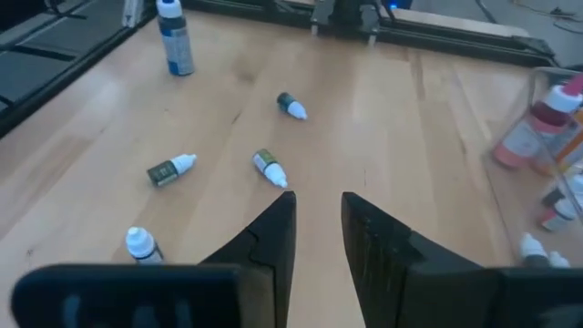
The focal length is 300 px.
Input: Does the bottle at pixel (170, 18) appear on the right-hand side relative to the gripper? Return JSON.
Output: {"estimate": false}
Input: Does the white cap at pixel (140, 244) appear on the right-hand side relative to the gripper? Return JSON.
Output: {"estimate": false}
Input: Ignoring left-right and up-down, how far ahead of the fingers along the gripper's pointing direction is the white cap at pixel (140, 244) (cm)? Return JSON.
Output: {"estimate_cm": 8.0}
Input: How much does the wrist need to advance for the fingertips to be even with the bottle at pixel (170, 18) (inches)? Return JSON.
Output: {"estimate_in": 12.0}
